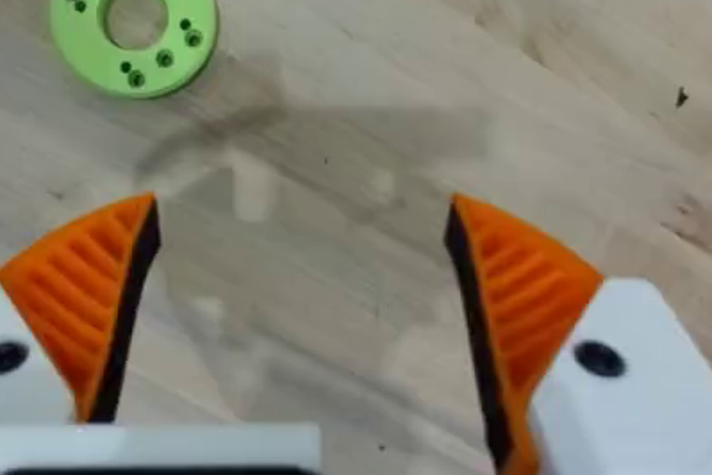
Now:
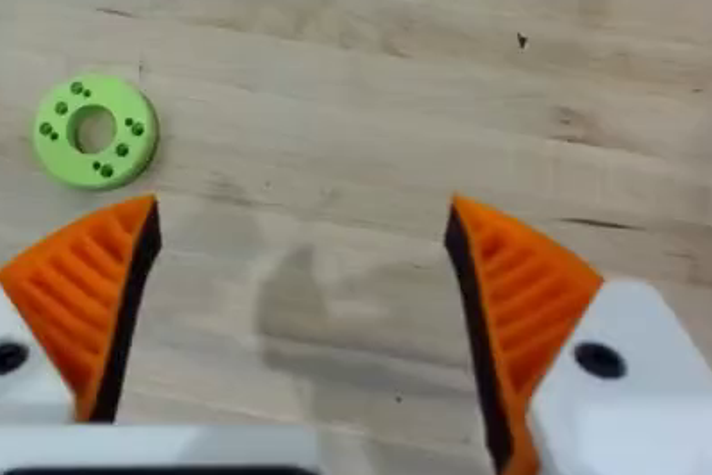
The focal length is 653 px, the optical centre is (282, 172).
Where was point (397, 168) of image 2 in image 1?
[481, 196]
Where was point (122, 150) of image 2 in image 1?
[164, 58]
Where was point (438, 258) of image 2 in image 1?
hidden
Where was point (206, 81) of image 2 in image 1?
[296, 2]
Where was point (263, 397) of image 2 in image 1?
[236, 398]
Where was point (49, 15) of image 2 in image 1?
out of view
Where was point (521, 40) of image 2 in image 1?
[681, 97]
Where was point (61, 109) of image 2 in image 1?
out of view
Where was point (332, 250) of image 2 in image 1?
[372, 264]
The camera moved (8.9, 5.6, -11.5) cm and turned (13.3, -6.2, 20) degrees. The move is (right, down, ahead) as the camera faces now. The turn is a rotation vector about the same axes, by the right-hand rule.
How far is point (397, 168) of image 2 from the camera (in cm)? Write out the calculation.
Same point in image 1: (481, 196)
Lens distortion: small
Without the rotation = (481, 196) rotated by (-13.3, 6.2, -20) degrees = (589, 265)
Parallax in x = 589 - 397 = 192 px
Pixels from centre = 589 - 282 = 307 px
Depth = (focal length * move right - pixels from centre * move ahead) / parallax = (653 * 8.9 - 307 * (-11.5)) / 192 = (5811.7 - (-3530.5)) / 192 = 9342.2 / 192 = 48.7 cm
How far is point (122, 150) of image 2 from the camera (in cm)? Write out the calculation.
Same point in image 1: (164, 58)
Lens distortion: small
Without the rotation = (164, 58) rotated by (-13.3, 6.2, -20) degrees = (230, 242)
Parallax in x = 230 - 122 = 108 px
Pixels from centre = 230 - 282 = -52 px
Depth = (focal length * move right - pixels from centre * move ahead) / parallax = (653 * 8.9 - (-52) * (-11.5)) / 108 = (5811.7 - 598) / 108 = 5213.7 / 108 = 48.3 cm
